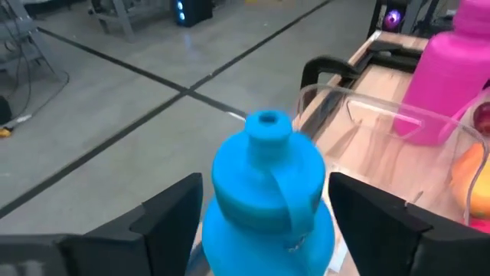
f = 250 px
How much distance separates the camera from the bottle seen at 268,226? Round it. Answer: 4 inches
